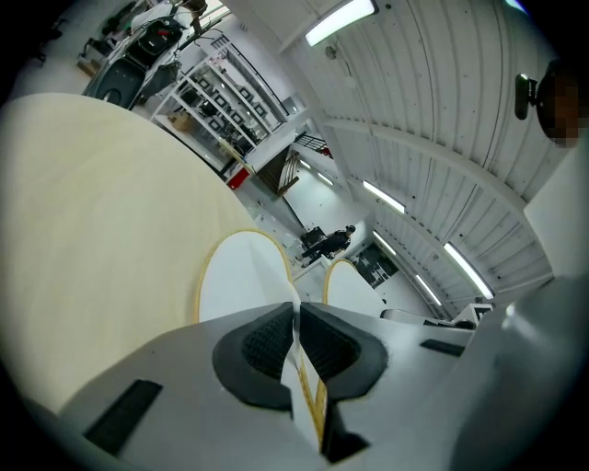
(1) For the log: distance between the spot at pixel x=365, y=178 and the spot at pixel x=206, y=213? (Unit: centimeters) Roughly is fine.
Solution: 453 cm
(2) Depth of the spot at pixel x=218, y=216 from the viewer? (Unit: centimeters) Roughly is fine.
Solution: 46 cm
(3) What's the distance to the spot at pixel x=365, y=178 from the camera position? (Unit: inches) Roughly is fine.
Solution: 152 in
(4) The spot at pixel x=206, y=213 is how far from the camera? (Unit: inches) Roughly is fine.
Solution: 16 in
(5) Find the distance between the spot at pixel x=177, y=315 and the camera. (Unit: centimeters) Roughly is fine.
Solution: 17 cm
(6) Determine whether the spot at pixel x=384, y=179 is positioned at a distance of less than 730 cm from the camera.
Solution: yes
